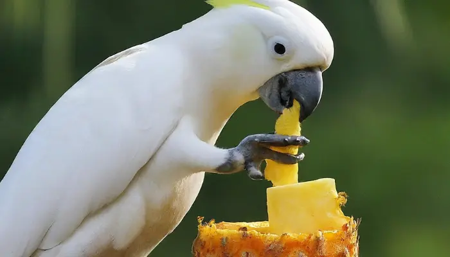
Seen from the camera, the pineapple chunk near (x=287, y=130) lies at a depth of 23 in.
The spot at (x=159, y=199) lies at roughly 23 in from the camera.
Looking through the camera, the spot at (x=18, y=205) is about 22 in away.
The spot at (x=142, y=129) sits 22 in from the camera.
